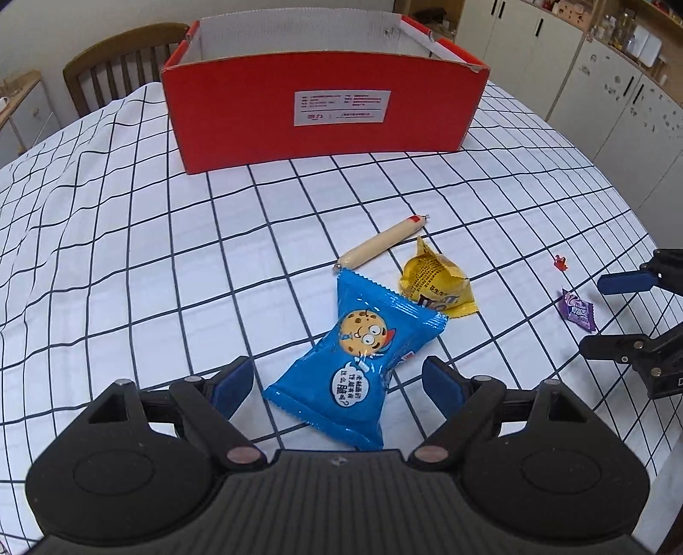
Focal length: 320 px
[request] Depth check: is the point at (214,213) in front of the point at (340,353) from the camera's point of view? Yes or no?
[reply] no
[request] Determine whether the point at (357,135) is positioned at a distance of less than 130 millimetres from the camera. Yes or no?
[reply] no
[request] As seen in the photo, which lies farther from the camera: the point at (382,302) or the point at (368,24)?
[reply] the point at (368,24)
